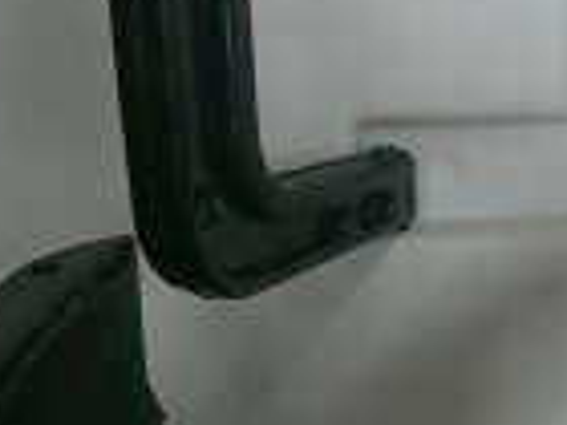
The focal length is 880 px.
Prompt: Estimate the camera's range to the black handle at (212,123).
Response: 3.3 in.

Prompt: Tell me how far into the scene the spot at (42,301) sits, measured from the camera.
Response: 3.3 in.

Prompt: the spot at (249,54) further than 7 in from cam
(yes/no)
Response: No.

Prompt: Now find how far the black handle at (212,123) is from the spot at (411,273).
Response: 2.0 in.

Prompt: Range to the spot at (411,273)?
Response: 4.9 in.

